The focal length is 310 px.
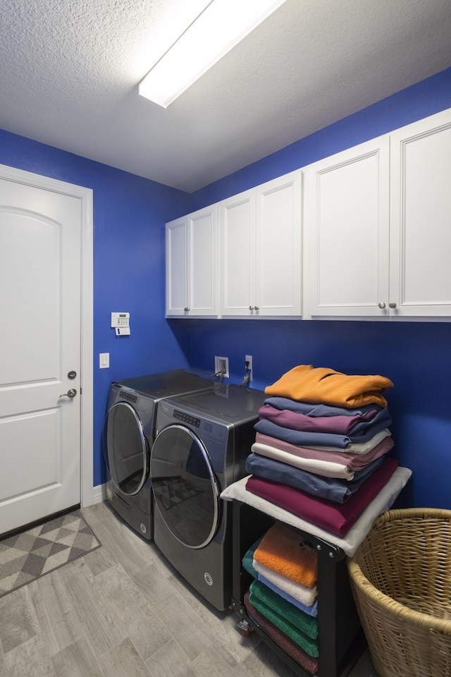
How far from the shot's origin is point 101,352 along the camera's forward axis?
7.48 ft

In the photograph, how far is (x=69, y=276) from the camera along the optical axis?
2105 mm

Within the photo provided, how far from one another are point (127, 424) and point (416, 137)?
2029mm

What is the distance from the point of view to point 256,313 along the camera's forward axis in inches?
70.8

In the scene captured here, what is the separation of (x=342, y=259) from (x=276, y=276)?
374 mm

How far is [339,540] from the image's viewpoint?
3.23ft

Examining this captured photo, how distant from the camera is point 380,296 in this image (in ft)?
4.21

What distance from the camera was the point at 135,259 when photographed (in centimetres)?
243

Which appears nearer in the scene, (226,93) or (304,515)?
(304,515)

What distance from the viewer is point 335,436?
3.54 ft

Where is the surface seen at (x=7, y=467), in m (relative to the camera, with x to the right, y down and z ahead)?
(-1.35, 0.80, 1.91)

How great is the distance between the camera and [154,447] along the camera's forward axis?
1.70 meters

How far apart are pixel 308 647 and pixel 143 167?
2808 mm

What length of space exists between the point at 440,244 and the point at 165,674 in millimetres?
1927

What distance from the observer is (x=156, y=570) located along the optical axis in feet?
5.51

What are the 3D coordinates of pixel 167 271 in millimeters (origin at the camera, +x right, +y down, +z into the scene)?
(-478, -548, 2529)

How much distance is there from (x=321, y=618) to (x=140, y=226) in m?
2.53

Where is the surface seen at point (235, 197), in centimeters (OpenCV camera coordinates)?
(6, -86, 188)

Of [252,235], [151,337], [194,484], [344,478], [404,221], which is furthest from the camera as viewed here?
[151,337]

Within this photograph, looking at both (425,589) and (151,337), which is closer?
(425,589)

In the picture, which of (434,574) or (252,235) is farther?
(252,235)

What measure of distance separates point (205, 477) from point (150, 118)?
1.90 meters

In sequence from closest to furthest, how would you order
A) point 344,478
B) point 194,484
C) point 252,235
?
point 344,478 → point 194,484 → point 252,235
